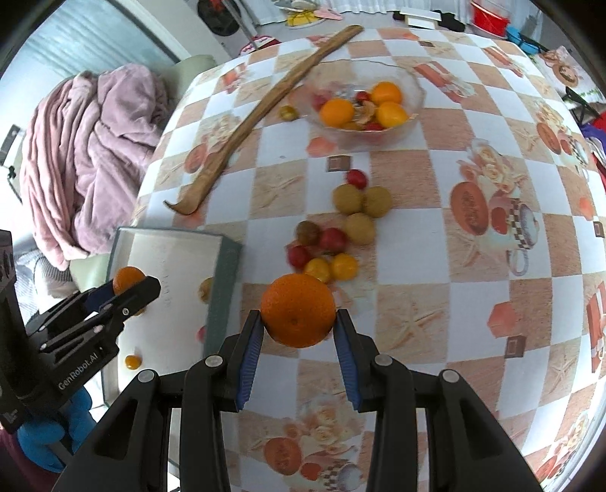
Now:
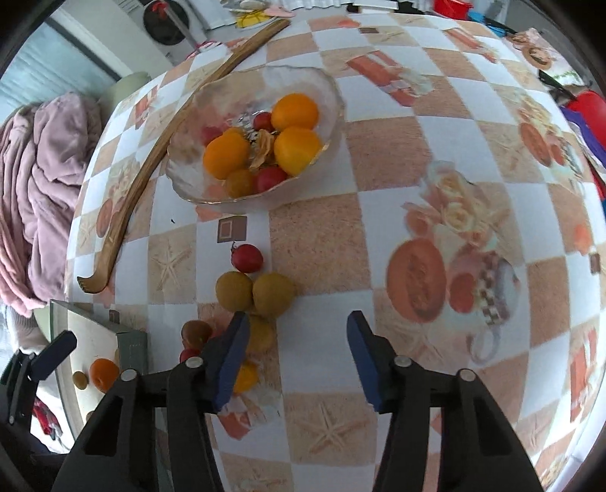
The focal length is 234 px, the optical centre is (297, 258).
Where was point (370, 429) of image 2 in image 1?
[444, 321]
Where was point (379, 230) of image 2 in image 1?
[444, 173]
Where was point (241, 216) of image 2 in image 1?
[347, 156]
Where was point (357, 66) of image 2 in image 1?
[421, 71]
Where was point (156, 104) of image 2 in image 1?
[247, 76]
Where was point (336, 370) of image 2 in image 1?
[419, 264]
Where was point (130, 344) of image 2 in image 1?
[229, 250]
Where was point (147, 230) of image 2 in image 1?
[253, 164]
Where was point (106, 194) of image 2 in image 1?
[198, 141]
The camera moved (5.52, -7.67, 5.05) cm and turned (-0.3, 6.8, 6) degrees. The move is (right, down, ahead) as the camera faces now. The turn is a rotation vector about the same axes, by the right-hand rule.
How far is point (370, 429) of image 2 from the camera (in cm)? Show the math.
In image 1: (444, 321)
Lens distortion: too large to triangulate
Estimated depth ≈ 12.0 cm
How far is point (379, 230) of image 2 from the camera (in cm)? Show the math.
In image 1: (444, 173)
Lens distortion: too large to triangulate
Estimated depth ≈ 14.4 cm
